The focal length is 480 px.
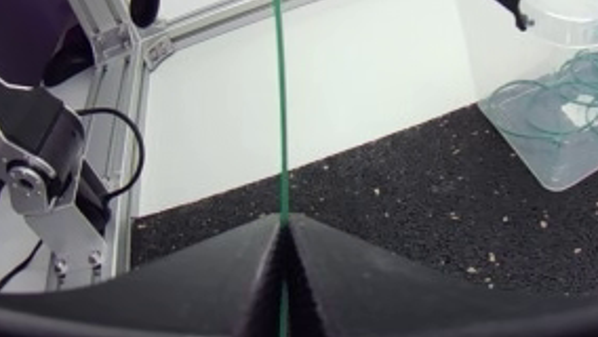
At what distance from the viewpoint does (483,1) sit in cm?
31.3

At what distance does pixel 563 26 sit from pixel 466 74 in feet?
0.926

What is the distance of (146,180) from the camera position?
0.514 m

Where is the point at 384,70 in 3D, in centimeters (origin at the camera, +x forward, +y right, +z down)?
(53.8, 9.9, -11.1)

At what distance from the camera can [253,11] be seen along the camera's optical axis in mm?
708

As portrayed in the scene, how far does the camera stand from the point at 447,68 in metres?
0.511

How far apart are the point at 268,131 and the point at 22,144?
261mm

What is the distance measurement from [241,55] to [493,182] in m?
0.400

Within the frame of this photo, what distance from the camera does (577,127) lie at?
0.338 meters

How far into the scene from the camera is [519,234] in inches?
13.29

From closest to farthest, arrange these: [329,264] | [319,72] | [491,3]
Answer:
1. [329,264]
2. [491,3]
3. [319,72]

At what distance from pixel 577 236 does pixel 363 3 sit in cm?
47.3

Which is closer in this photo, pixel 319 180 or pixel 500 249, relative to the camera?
pixel 500 249

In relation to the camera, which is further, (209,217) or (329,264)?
(209,217)

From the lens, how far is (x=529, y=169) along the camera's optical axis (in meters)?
0.370

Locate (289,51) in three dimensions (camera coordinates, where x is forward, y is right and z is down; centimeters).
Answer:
(62.2, -1.2, -15.5)

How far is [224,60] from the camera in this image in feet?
2.139

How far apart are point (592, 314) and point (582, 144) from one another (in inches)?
14.34

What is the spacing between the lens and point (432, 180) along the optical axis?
1.311 feet

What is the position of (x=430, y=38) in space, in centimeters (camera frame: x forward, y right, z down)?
(56.0, 16.4, -15.7)

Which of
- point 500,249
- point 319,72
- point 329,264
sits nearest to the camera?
point 329,264

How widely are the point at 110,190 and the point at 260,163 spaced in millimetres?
154

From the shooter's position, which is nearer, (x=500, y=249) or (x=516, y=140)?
(x=500, y=249)
